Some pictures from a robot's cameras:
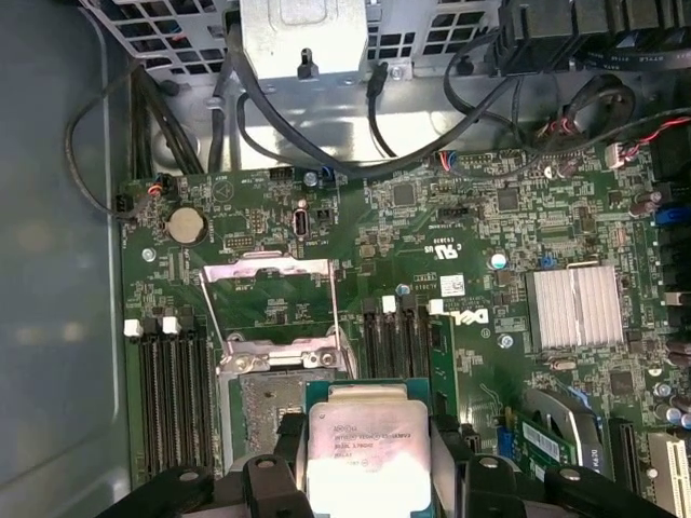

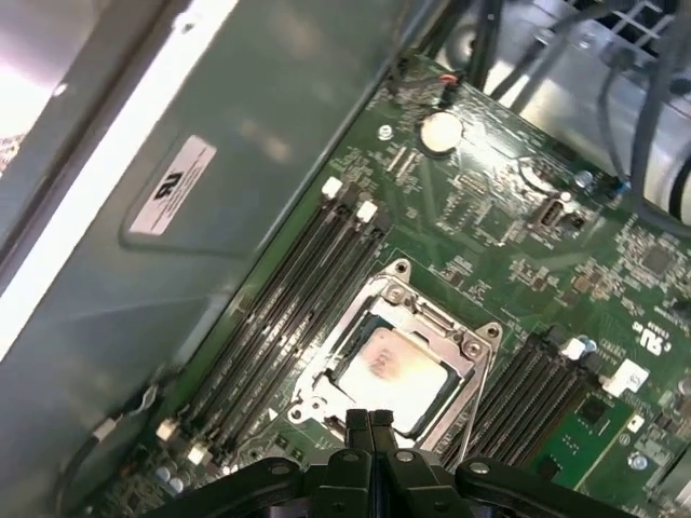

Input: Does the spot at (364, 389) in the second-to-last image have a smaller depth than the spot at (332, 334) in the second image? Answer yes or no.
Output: Yes
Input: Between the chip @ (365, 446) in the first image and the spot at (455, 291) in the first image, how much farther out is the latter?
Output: Roughly 3 in
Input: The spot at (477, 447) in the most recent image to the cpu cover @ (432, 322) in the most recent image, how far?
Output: Roughly 3 in
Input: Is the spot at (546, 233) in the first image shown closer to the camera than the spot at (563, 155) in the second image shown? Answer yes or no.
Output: No
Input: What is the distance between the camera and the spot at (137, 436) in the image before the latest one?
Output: Roughly 9 in
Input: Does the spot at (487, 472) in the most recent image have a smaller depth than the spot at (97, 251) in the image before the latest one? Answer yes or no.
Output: Yes
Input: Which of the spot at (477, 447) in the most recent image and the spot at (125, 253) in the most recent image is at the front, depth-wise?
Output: The spot at (125, 253) in the most recent image
